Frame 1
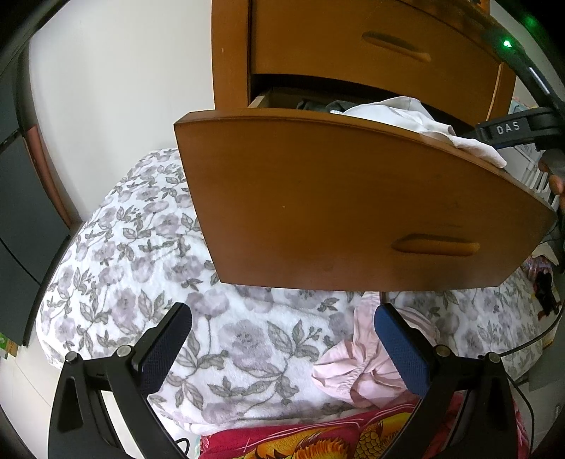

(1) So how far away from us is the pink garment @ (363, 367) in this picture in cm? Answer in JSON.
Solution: {"value_cm": 21.1}
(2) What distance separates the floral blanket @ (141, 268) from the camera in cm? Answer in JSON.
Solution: {"value_cm": 33.7}
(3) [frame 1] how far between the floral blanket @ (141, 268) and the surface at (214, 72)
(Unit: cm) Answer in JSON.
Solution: {"value_cm": 34.4}
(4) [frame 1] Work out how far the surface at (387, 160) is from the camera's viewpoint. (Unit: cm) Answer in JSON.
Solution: {"value_cm": 9.6}
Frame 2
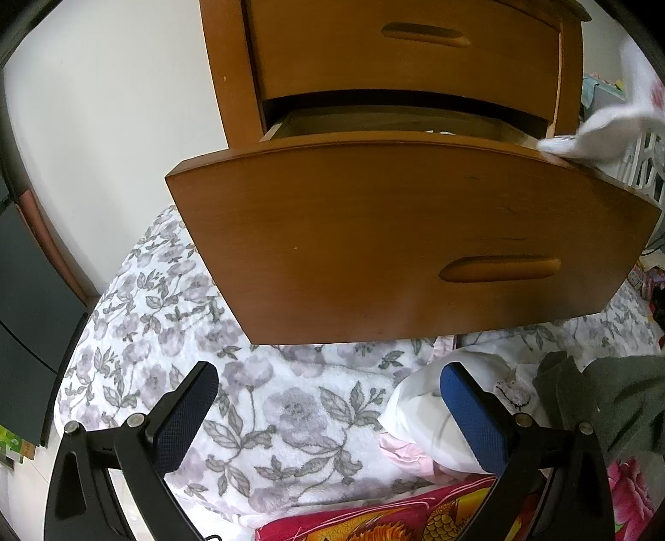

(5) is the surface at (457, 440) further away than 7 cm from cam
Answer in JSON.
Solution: {"value": true}
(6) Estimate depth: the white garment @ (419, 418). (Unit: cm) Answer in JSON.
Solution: {"value_cm": 19.0}
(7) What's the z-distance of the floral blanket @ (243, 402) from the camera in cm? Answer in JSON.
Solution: {"value_cm": 27.3}
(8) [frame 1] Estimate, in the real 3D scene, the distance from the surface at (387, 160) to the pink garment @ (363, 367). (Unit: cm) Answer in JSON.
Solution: {"value_cm": 22.6}
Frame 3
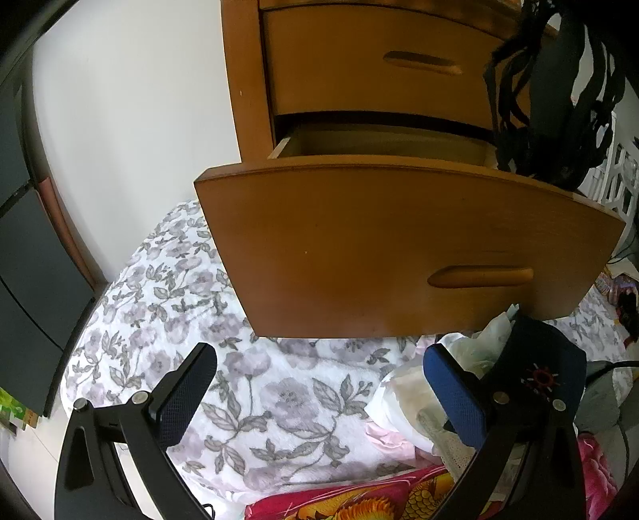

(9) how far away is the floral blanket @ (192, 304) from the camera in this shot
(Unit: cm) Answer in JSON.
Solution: {"value_cm": 41.0}
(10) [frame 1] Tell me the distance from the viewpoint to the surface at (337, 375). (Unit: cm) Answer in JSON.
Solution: {"value_cm": 22.1}
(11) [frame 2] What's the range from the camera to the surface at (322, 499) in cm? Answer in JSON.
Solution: {"value_cm": 18.9}
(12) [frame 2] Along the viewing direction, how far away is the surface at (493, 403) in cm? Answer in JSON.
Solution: {"value_cm": 7.1}
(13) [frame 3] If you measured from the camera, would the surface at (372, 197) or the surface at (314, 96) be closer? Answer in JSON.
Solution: {"value": "surface at (372, 197)"}
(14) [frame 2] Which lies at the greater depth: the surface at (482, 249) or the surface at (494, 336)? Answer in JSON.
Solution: {"value": "surface at (494, 336)"}
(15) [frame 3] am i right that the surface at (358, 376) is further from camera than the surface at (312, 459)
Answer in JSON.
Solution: {"value": true}
